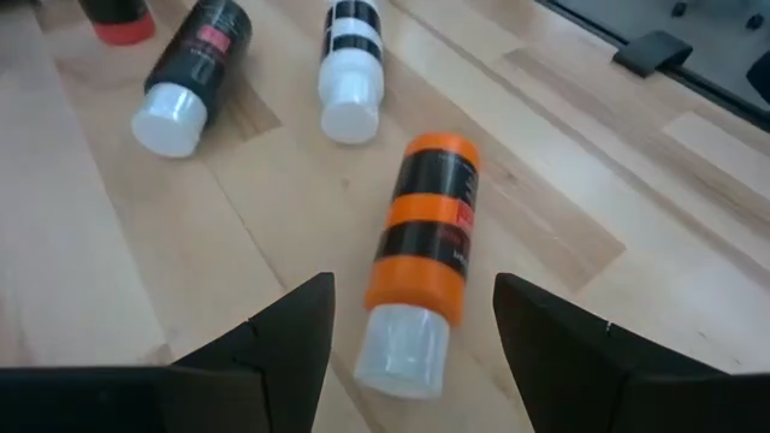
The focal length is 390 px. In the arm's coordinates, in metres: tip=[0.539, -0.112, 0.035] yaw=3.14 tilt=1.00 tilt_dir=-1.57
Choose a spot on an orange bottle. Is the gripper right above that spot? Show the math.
Orange bottle: pixel (420, 245)
Where the gripper would land: (420, 305)
Gap right in the picture: about 0.000 m
Gap up in the picture: about 0.019 m
Picture right, in the arm's axes = (cos(yaw), sin(yaw)) = (cos(3.14), sin(3.14)) = (-1.000, 0.002)
Picture up, in the arm's axes = (-sin(yaw), cos(yaw)) = (-0.002, -1.000)
Move = gap right * picture right + gap up * picture up = 0.000 * (-1.000, 0.002) + 0.019 * (-0.002, -1.000) = (0.000, -0.019) m
New position = tip + move = (0.539, -0.112) + (0.000, -0.019) = (0.539, -0.131) m
Length of the move = sqrt(0.000^2 + (-0.019)^2) = 0.019 m
Lined up (within 0.02 m)? 0.019 < 0.02, so yes
